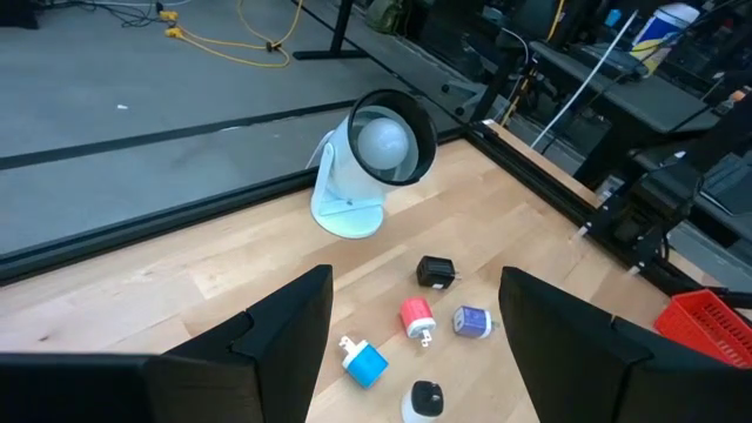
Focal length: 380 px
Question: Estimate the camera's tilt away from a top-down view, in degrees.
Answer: 50

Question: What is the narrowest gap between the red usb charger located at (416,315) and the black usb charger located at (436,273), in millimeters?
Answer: 45

